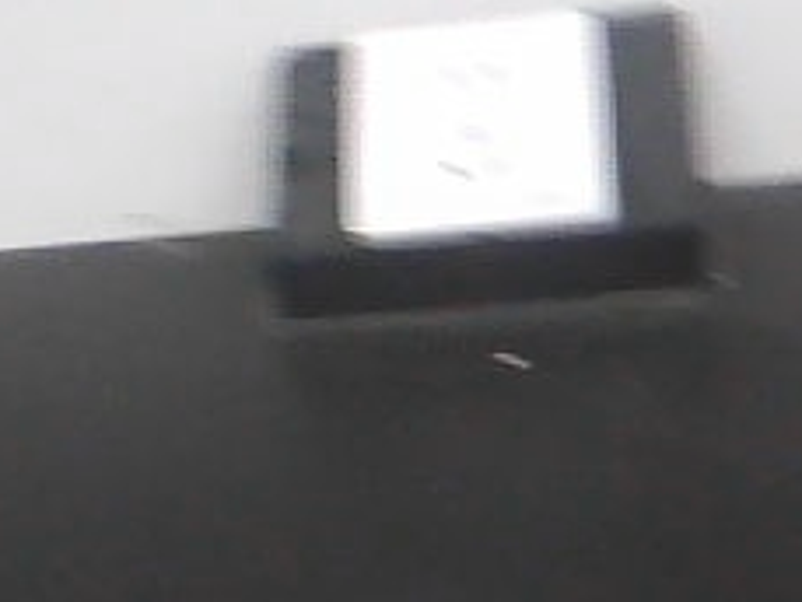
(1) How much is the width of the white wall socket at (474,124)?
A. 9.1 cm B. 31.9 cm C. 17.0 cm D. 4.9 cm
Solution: A
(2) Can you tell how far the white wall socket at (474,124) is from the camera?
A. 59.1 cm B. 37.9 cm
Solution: A
